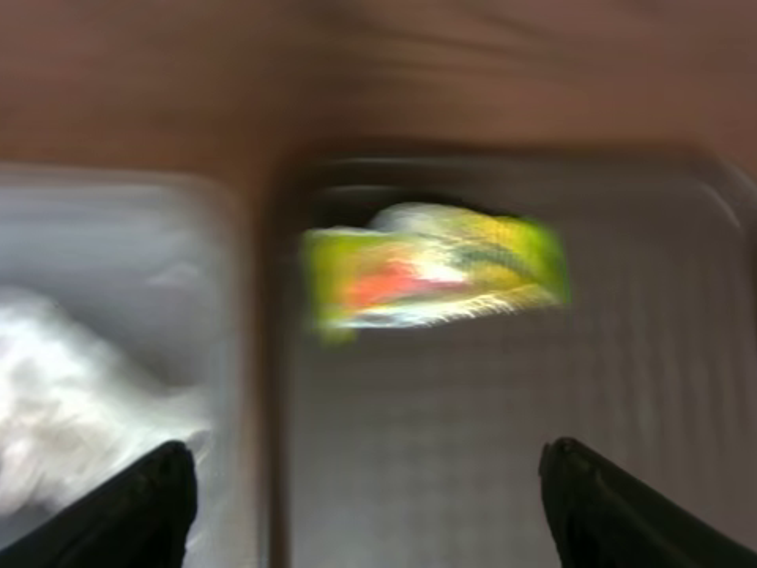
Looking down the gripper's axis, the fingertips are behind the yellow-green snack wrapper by 0.167m.
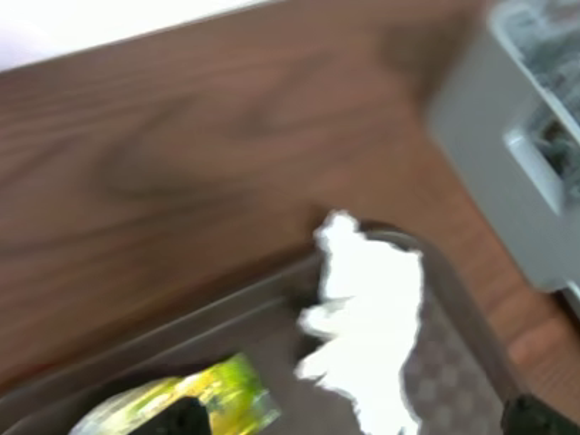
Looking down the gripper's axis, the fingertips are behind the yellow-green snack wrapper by 0.120m.
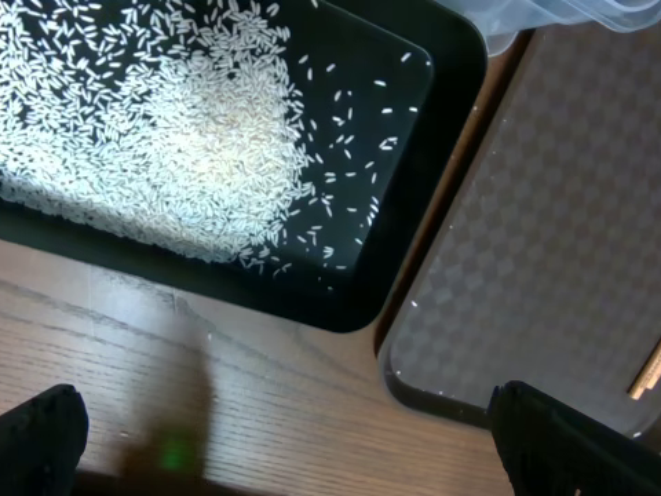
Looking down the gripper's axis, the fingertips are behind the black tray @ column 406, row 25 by 0.213m.
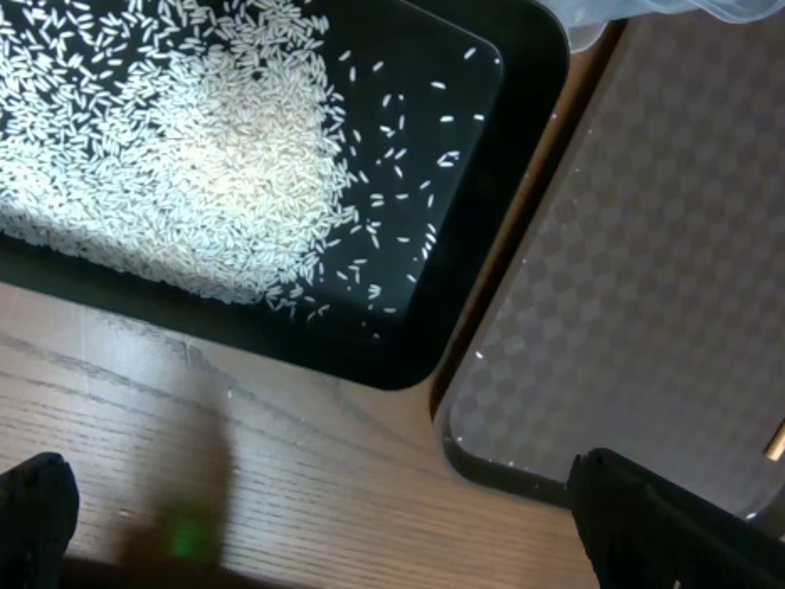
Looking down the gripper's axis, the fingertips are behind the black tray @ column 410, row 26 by 0.218m.
